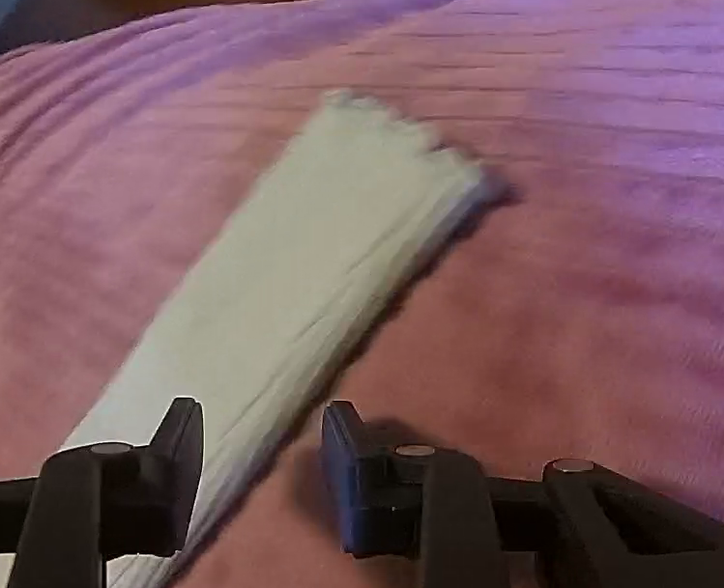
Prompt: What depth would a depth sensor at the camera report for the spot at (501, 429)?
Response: Roughly 150 millimetres from the viewpoint.

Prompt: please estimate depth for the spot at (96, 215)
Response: It's 317 millimetres away.

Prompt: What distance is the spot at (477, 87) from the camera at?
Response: Roughly 203 millimetres from the viewpoint.

